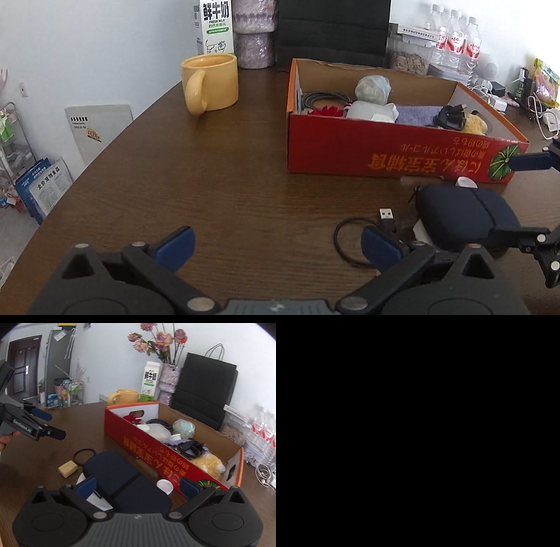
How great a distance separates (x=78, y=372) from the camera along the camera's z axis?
163.8cm

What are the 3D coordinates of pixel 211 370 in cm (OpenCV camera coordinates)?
(30.3, -31.8, 39.6)

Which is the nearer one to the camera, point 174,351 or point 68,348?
point 174,351

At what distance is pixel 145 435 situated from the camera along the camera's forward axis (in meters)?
0.225

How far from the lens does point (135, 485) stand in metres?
0.170

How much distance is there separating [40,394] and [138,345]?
2970 mm

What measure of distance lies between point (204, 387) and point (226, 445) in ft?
0.921

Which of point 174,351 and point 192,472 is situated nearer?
point 192,472

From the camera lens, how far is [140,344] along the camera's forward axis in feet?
1.538

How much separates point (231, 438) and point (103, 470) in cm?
48.6

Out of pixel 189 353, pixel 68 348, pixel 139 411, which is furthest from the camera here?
pixel 68 348

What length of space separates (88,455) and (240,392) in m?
0.645

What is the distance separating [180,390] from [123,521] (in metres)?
0.604

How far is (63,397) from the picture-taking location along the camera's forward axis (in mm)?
1730

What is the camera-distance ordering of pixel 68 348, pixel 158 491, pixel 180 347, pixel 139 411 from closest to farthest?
pixel 158 491 < pixel 139 411 < pixel 180 347 < pixel 68 348

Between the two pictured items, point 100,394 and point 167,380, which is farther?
point 100,394

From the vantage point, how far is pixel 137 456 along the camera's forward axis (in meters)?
0.266

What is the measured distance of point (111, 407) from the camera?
0.307 meters

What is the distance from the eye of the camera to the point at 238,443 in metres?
0.394

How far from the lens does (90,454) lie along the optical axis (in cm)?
25.5

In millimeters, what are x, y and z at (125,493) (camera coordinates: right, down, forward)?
(-16, 59, 158)

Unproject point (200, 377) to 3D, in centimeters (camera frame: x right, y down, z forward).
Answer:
(26.7, -29.8, 44.2)

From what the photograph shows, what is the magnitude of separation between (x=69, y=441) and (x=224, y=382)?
56.1 cm
